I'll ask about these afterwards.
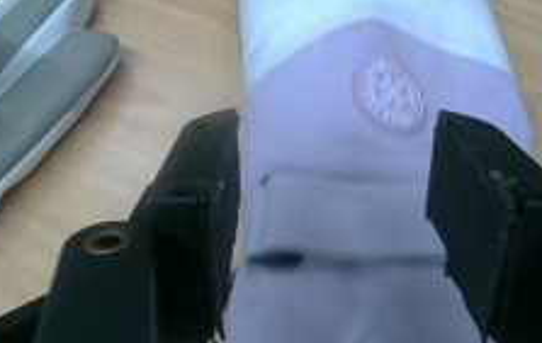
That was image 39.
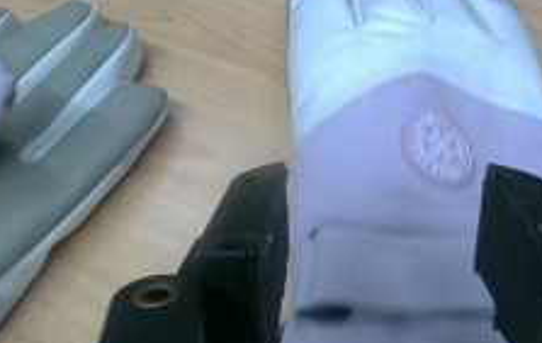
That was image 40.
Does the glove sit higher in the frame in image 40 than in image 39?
no
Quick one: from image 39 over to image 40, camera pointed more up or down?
up
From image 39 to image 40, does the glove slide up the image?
no
